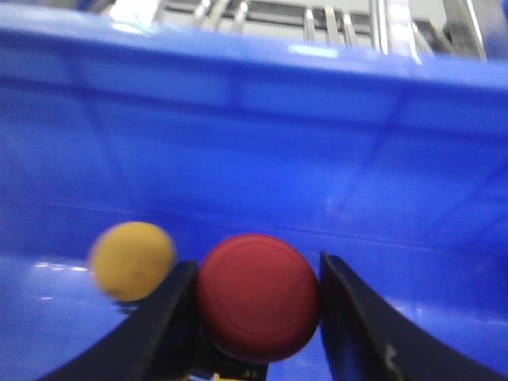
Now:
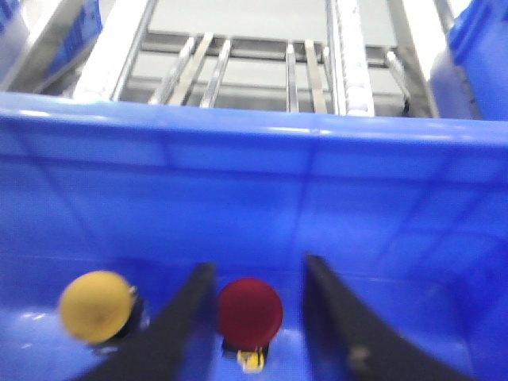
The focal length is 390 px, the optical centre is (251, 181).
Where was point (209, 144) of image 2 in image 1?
[287, 81]
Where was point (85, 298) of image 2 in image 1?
[127, 250]
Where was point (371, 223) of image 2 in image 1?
[441, 187]
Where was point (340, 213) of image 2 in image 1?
[410, 175]
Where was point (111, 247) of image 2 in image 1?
[144, 198]
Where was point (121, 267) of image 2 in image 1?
[152, 220]
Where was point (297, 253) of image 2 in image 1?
[346, 217]
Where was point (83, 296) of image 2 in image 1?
[125, 247]
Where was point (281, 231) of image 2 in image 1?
[337, 191]
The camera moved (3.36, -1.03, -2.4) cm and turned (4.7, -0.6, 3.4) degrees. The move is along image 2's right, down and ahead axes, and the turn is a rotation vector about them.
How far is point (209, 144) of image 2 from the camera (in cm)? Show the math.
In image 1: (287, 81)
Lens distortion: small
Without the rotation = (287, 81) rotated by (-4.7, 0.6, -3.4) degrees = (285, 112)
Disparity in x = 285 - 209 = 76 px
Pixels from centre = 285 - 251 = 34 px
Depth = (focal length · move right - pixels from centre · move ahead) / disparity = (390 · 3.36 - 34 · (-2.4)) / 76 = (1310.4 - (-81.6)) / 76 = 1392 / 76 = 18.3 cm
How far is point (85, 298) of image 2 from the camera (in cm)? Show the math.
In image 1: (127, 250)
Lens distortion: small
Without the rotation = (127, 250) rotated by (-4.7, 0.6, -3.4) degrees = (135, 291)
Disparity in x = 135 - 85 = 50 px
Pixels from centre = 135 - 251 = -116 px
Depth = (focal length · move right - pixels from centre · move ahead) / disparity = (390 · 3.36 - (-116) · (-2.4)) / 50 = (1310.4 - 278.4) / 50 = 1032 / 50 = 20.6 cm
